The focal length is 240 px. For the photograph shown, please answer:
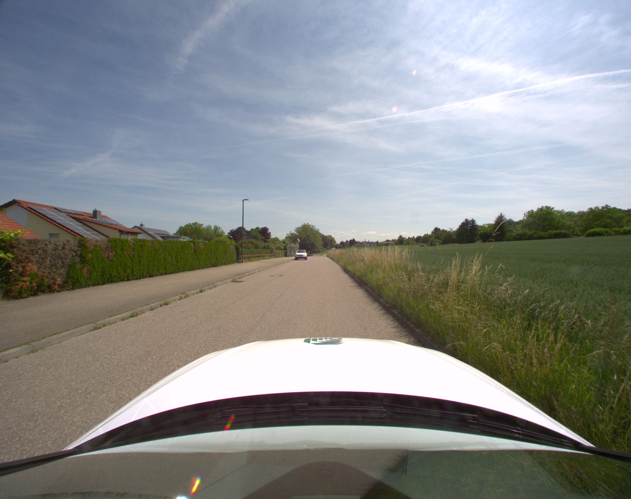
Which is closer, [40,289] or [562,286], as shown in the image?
[562,286]

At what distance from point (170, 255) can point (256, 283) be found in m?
5.42

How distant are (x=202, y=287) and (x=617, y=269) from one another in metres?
11.8

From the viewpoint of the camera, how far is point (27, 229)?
6.72m

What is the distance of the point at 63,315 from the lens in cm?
511

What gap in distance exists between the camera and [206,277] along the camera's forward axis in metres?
12.0

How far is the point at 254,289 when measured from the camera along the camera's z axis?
361 inches

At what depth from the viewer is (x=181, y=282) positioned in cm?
997

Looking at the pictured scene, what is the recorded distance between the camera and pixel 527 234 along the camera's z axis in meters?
77.2

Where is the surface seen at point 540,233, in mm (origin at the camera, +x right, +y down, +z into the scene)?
(67764, -4408, 72465)

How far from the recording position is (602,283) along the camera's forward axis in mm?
4036

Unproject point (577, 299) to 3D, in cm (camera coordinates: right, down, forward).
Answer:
(318, 63, 292)

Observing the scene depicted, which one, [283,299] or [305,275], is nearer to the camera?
[283,299]

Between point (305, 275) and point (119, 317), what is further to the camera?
point (305, 275)

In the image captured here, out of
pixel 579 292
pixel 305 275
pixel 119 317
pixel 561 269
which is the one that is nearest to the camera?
pixel 579 292

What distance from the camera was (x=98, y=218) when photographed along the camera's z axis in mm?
28813

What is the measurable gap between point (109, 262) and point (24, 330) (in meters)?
5.52

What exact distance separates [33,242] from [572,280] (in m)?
13.0

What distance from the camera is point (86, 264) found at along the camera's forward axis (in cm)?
801

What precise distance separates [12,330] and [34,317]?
914 millimetres

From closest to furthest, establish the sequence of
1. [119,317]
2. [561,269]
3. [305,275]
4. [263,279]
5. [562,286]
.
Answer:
[562,286] → [119,317] → [561,269] → [263,279] → [305,275]

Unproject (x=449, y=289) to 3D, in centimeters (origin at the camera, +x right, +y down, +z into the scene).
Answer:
(214, 67, 390)

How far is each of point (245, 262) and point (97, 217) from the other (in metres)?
20.8
